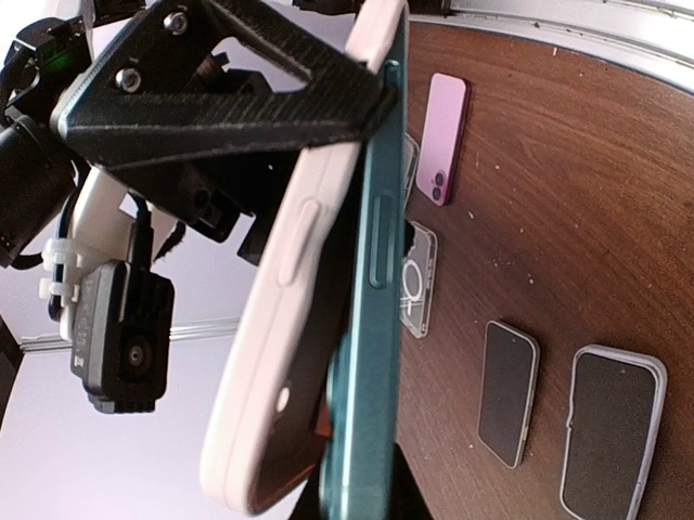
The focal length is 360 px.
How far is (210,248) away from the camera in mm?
781

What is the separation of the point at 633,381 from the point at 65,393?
1.068m

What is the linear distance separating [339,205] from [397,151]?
0.016 meters

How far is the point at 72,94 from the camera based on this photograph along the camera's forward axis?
0.068m

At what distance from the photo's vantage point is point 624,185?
18.8 cm

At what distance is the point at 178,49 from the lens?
0.261 feet

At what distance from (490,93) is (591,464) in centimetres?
32.8

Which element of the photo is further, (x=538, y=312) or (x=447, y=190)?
(x=447, y=190)

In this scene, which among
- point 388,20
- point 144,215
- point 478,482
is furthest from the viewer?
point 478,482

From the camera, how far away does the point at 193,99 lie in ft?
0.231

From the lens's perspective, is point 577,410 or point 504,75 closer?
point 577,410

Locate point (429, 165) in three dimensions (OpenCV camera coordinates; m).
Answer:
(0.085, -0.124, 0.409)

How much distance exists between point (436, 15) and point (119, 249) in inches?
16.13

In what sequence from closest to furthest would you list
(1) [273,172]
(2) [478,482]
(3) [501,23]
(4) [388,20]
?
(4) [388,20] → (1) [273,172] → (3) [501,23] → (2) [478,482]

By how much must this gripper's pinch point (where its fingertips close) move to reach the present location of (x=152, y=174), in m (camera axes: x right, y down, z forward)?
(-0.069, -0.085, 0.012)

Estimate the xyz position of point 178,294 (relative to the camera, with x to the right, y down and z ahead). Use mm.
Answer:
(-441, 56, 831)

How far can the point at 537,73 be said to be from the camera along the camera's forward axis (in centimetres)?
23.8

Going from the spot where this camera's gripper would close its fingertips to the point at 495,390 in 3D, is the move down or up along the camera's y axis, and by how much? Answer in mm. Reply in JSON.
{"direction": "down", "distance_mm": 66}

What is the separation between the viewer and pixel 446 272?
16.59 inches

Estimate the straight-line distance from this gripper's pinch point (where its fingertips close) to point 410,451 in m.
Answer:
0.559

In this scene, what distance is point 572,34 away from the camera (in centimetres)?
19.5

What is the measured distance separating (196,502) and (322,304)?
2.402 ft

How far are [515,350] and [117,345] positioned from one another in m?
0.301

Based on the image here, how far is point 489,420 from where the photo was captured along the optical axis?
346 mm

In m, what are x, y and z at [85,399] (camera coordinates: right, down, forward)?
(-0.666, 0.313, 0.688)

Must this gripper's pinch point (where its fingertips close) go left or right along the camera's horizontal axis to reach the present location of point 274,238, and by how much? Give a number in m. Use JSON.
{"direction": "left", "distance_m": 0.017}

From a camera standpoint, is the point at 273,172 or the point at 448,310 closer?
the point at 273,172
